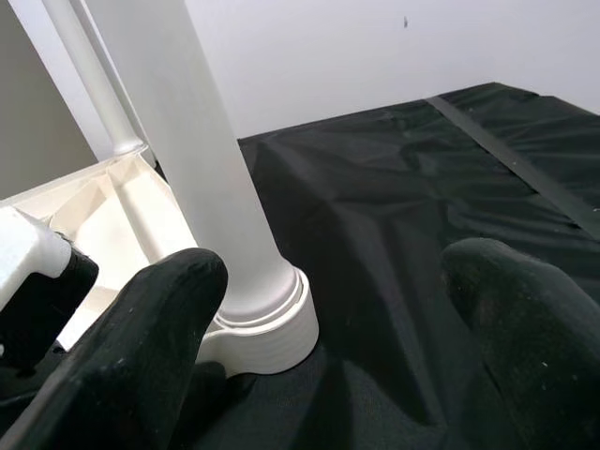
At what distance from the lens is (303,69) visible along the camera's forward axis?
0.585 metres

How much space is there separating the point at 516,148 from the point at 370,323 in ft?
1.033

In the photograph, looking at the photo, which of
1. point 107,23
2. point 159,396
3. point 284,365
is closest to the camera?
point 159,396

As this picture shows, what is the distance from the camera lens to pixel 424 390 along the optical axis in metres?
0.194

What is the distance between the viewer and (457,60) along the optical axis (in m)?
0.557

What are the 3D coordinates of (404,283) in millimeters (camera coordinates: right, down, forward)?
(74, 45, 267)

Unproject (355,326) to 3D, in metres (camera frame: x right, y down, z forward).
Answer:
(0.036, 0.069, 0.242)

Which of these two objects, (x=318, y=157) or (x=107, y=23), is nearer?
(x=107, y=23)

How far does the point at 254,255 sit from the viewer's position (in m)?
0.203

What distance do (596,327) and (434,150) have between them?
43.6cm

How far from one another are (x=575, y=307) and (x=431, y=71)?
57.7 centimetres

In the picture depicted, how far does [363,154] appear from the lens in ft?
1.608

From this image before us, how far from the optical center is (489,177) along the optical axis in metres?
0.390

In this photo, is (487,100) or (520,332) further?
(487,100)

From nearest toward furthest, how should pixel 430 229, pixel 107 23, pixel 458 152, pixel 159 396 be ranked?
pixel 159 396, pixel 107 23, pixel 430 229, pixel 458 152

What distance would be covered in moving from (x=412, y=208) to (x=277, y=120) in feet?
1.082

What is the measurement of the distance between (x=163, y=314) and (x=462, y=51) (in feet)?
1.997

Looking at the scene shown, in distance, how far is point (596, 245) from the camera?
26.7 cm

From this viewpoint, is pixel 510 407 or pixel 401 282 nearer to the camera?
pixel 510 407

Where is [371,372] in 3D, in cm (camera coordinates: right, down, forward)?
(4.0, 8.6, 21.0)

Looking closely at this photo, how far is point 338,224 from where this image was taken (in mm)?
362

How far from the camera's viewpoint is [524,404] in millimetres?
68

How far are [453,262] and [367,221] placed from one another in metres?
0.261
